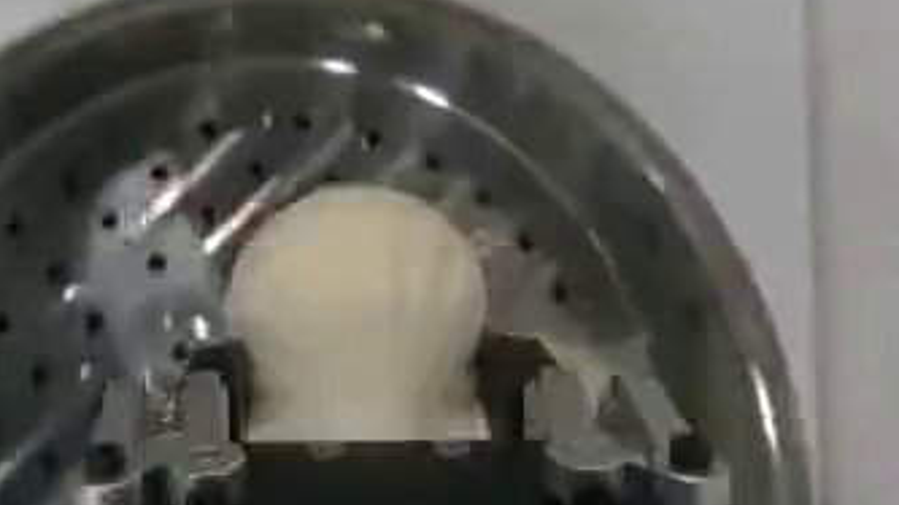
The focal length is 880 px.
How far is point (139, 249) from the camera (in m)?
0.317
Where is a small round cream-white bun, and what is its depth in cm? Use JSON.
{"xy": [360, 306], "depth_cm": 19.2}
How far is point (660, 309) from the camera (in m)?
0.283
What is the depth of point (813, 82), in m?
0.520
